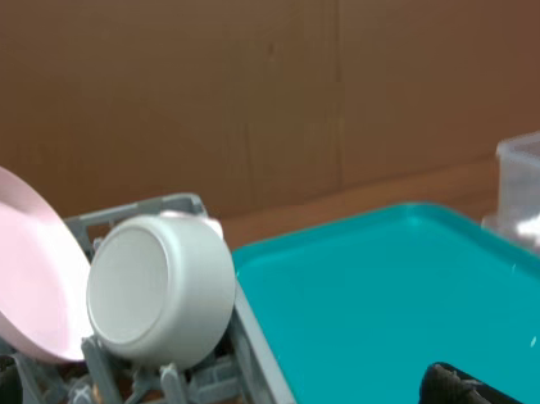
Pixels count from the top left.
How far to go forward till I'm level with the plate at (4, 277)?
around 208 mm
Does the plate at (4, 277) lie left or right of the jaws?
left
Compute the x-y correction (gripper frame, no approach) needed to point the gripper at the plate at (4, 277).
left: 173 mm and down: 105 mm
